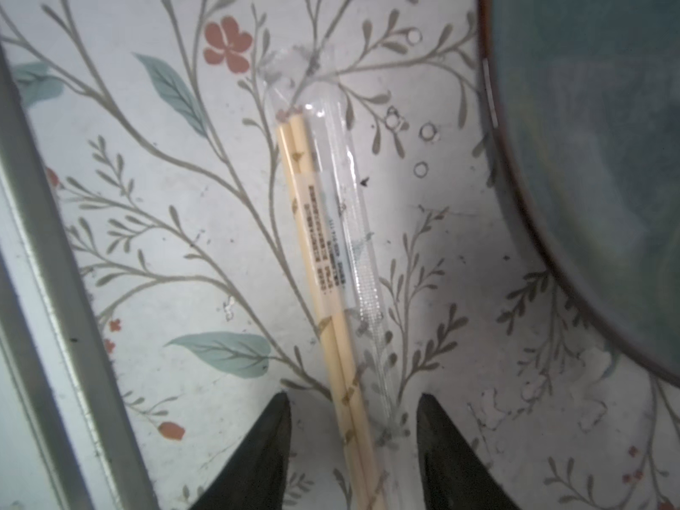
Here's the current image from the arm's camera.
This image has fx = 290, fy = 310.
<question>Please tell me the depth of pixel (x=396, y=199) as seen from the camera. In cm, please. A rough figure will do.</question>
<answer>10 cm</answer>
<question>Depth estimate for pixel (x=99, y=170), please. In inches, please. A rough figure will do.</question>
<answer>4 in</answer>
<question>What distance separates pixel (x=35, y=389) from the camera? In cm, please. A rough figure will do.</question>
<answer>10 cm</answer>
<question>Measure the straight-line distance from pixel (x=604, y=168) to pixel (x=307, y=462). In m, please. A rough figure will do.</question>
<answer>0.14 m</answer>
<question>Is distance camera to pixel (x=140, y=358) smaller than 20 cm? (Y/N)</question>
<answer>Y</answer>
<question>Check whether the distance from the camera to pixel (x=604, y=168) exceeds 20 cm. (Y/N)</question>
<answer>N</answer>
